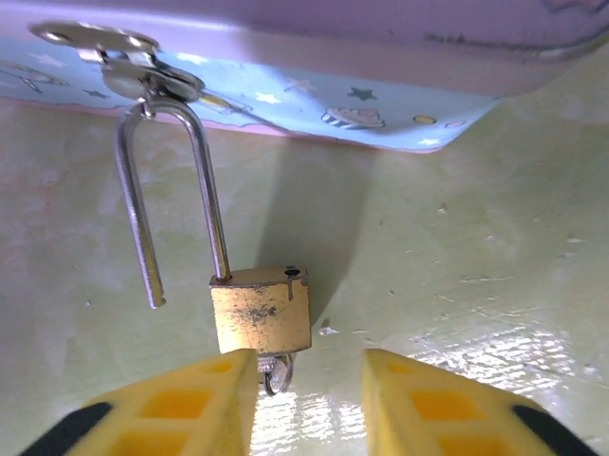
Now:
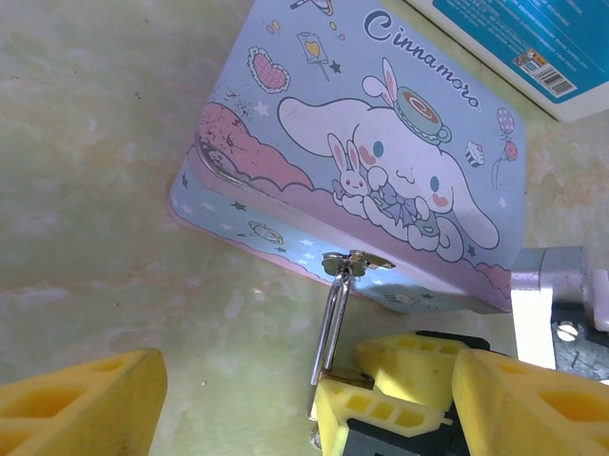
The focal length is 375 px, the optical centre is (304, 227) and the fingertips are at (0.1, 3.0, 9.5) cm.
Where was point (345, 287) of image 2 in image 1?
[186, 121]
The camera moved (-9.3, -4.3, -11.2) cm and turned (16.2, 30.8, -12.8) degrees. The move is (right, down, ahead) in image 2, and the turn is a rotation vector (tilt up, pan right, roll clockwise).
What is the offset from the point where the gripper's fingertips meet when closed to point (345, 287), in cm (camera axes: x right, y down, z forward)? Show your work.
Same point in image 1: (186, 121)
Lens distortion: small
Without the rotation = (186, 121) rotated by (-16.2, -30.8, 12.8) degrees = (-67, 154)
Disparity in x = -67 − 345 = -412 px
Pixels from centre = -67 − 304 = -371 px
Depth = (focal length × move right − pixels from centre × move ahead) / disparity = (375 × (-9.3) − (-371) × (-11.2)) / (-412) = (-3487.5 − 4155.2) / (-412) = -7642.7 / (-412) = 18.6 cm
Right of the camera = (x − centre x) × depth / focal length = (345 − 304) × 18.6 / 375 = 2.0 cm
Down from the camera = (y − centre y) × depth / focal length = (287 − 227) × 18.6 / 375 = 3.0 cm
Offset = (right, down, depth) − fingertips = (2.0, 3.0, 18.6) − (0.1, 3.0, 9.5) = (1.9, 0.0, 9.1) cm
Between the fingers? no
